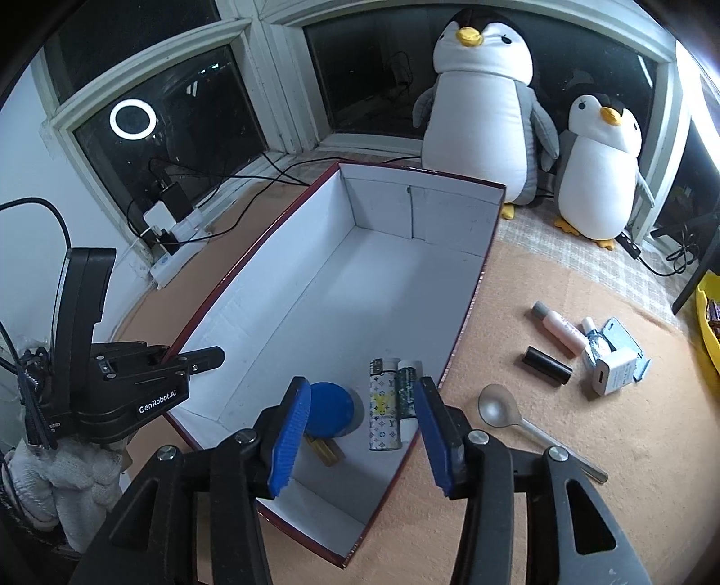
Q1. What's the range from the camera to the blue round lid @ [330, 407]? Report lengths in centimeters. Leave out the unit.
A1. 22

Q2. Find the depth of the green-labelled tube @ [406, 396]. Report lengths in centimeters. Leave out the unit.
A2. 22

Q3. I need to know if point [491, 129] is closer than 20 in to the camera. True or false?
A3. True

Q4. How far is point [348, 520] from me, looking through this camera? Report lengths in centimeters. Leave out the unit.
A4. 17

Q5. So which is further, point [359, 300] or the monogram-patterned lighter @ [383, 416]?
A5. point [359, 300]

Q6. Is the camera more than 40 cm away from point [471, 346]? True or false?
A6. False

